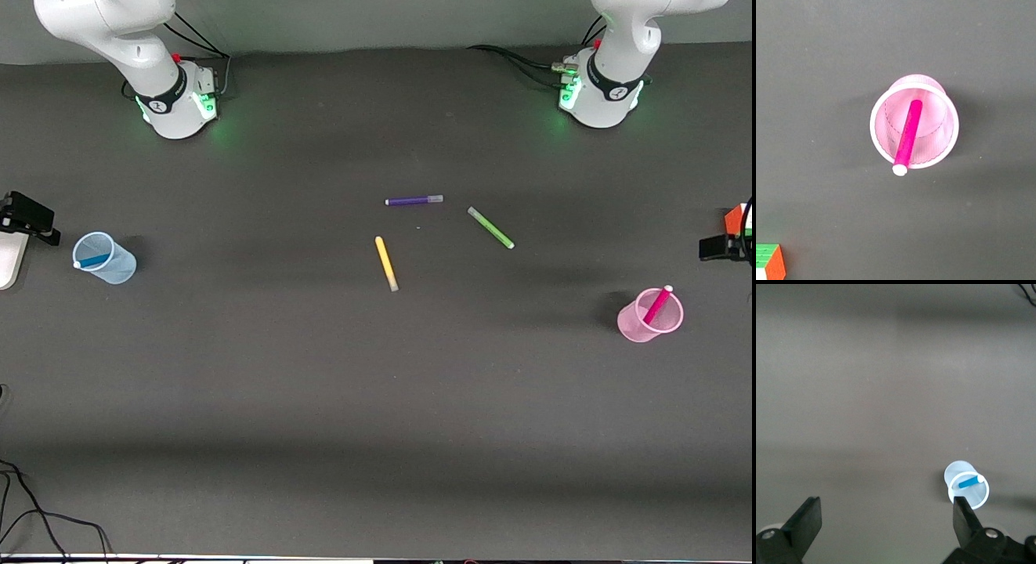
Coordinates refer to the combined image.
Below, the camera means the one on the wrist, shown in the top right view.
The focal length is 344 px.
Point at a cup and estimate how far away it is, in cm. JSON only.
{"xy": [935, 138], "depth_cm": 41.5}
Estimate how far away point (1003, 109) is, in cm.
43.3
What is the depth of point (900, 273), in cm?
54.2
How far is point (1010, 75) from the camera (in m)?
0.416
